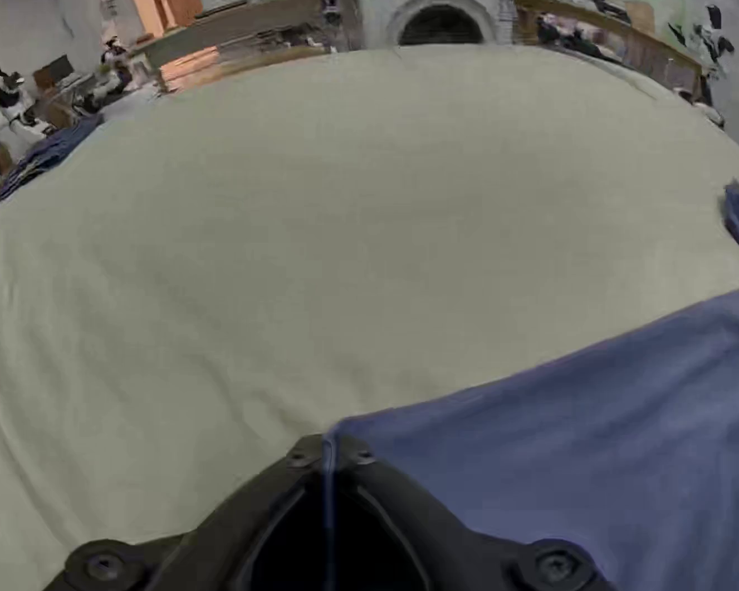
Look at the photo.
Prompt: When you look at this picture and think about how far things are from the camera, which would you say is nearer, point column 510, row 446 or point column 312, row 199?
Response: Point column 510, row 446.

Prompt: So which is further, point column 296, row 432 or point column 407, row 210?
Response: Point column 407, row 210.

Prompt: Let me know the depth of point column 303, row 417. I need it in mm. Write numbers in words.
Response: One hundred fifty-eight millimetres.

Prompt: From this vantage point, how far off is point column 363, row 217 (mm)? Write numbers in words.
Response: Two hundred forty-eight millimetres.

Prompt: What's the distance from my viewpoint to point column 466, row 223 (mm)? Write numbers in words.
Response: Two hundred forty-four millimetres.

